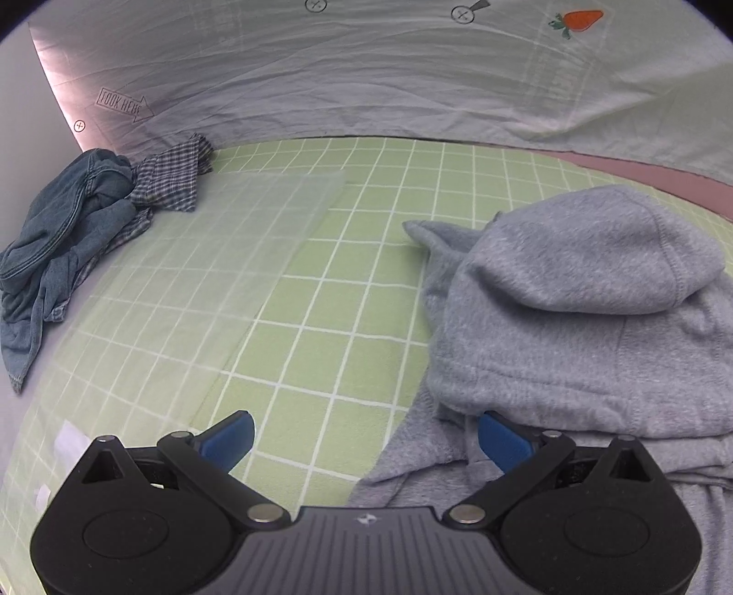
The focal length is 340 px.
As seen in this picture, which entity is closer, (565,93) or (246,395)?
(246,395)

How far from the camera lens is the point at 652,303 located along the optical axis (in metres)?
0.139

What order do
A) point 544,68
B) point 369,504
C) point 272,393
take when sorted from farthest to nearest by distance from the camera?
point 544,68 > point 272,393 > point 369,504

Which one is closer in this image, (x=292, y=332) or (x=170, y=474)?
(x=170, y=474)

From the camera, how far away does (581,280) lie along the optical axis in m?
0.148

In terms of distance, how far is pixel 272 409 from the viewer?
0.674 ft

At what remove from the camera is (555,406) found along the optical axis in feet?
0.450

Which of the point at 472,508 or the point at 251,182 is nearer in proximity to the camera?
the point at 472,508

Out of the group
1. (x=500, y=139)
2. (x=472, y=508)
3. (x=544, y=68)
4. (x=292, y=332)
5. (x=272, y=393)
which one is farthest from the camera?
(x=500, y=139)

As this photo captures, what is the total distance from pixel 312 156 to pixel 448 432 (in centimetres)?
37.7

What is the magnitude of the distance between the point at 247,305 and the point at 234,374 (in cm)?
6.2

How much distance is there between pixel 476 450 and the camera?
15.4 cm

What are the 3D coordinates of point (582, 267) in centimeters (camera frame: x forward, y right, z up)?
(15.0, 11.2, 3.4)

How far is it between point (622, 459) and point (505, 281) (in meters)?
0.103

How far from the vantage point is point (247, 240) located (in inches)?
12.04

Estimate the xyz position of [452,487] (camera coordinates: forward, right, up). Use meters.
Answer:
(0.163, 0.045, -0.081)

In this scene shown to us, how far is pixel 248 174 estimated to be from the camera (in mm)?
389

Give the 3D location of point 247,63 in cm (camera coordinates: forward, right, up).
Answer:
(36.9, -17.7, 40.2)

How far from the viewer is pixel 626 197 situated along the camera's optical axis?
0.151 meters

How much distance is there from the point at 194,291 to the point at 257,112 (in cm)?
33.5

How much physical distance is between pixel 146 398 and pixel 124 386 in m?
0.032

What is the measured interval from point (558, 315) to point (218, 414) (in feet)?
0.704

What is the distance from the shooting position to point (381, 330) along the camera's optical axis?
0.230 metres
